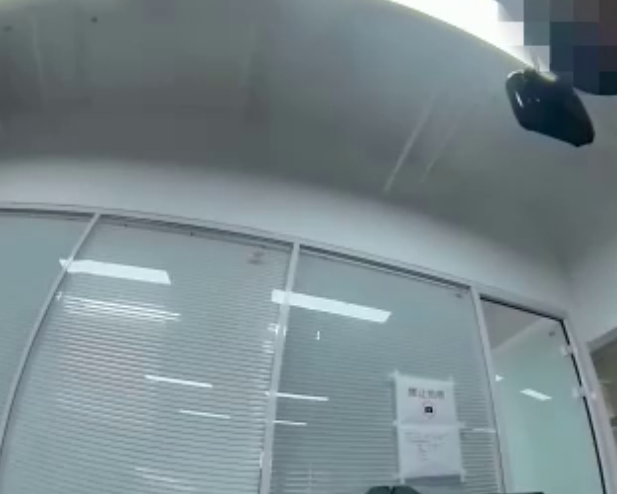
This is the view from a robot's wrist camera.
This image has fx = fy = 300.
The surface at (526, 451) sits 38.4in from the camera.
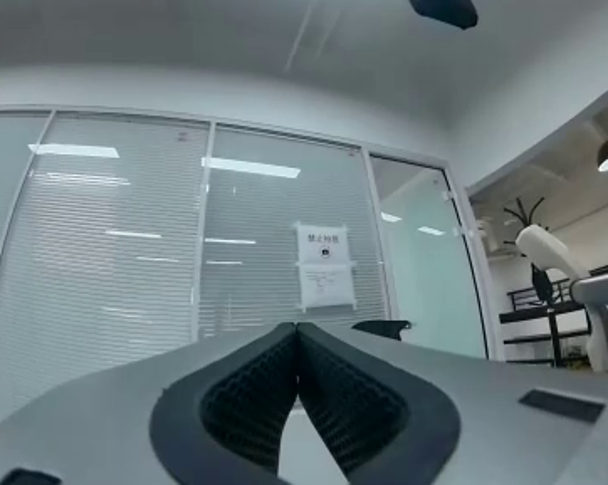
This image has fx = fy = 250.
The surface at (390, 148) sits 71.2in from the camera.
